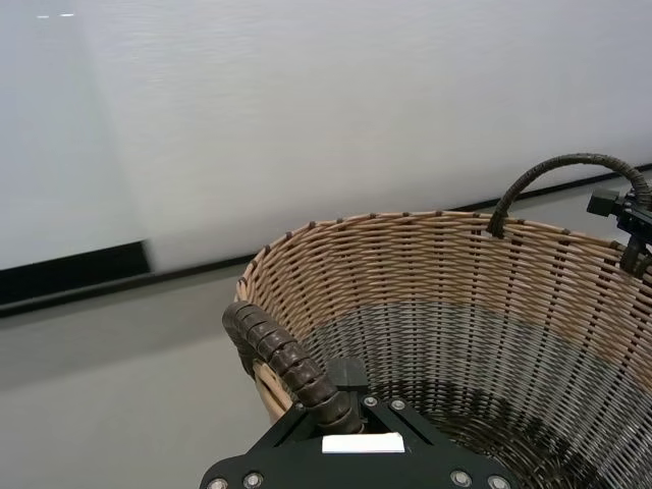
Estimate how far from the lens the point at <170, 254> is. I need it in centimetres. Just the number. 48
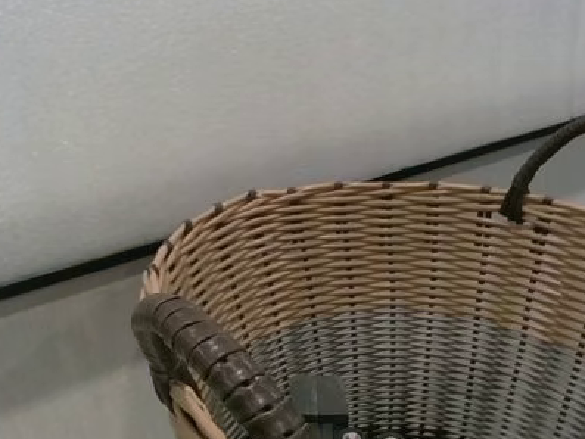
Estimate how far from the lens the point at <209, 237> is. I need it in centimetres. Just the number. 43
